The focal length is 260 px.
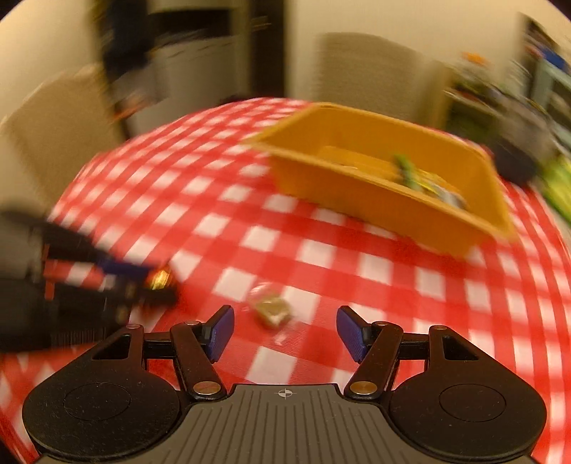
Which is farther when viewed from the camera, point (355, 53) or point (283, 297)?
point (355, 53)

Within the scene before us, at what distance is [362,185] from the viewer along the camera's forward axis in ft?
0.73

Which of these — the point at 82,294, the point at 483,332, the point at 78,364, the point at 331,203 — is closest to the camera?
the point at 78,364

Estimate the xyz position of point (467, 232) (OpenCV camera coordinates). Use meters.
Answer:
(0.161, -0.012, 0.195)

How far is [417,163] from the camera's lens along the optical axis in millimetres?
340

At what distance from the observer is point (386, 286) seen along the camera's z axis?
0.21 metres

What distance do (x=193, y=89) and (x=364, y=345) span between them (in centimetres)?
272.1

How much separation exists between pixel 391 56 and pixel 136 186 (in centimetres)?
106.7

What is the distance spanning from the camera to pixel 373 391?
0.06 meters

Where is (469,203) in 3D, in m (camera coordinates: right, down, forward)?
(0.233, -0.054, 0.276)

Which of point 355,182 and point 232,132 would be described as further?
point 232,132

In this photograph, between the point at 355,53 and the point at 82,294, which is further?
the point at 355,53

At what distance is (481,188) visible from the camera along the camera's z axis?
254 mm

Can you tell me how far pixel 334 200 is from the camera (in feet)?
0.86

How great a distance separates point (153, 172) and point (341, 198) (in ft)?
0.86

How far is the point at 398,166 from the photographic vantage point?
0.983ft

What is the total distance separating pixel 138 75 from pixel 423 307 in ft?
8.34

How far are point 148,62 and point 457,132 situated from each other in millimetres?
2268

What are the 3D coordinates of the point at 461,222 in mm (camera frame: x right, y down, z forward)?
(149, -20, 190)

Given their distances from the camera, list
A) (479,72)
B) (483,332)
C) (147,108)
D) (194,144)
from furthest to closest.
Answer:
(147,108) → (479,72) → (194,144) → (483,332)

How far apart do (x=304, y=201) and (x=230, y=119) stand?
0.31 m

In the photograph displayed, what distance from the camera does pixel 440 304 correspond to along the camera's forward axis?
0.20 m

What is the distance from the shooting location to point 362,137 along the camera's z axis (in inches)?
14.27
